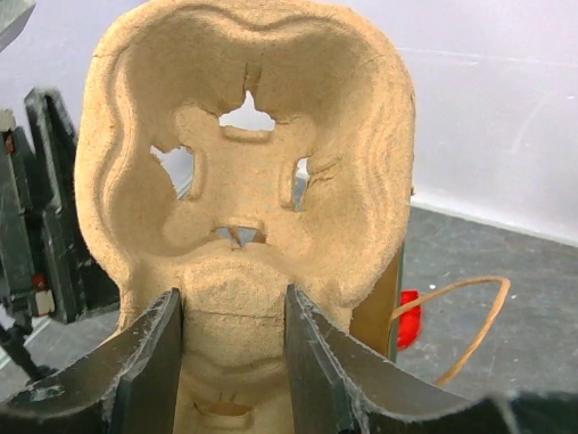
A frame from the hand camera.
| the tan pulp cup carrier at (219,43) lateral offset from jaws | Left: 0.5 cm |
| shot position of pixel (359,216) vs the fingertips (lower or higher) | Higher |
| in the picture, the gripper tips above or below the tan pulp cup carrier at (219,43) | Below |
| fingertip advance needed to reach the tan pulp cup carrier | 7.2 cm |
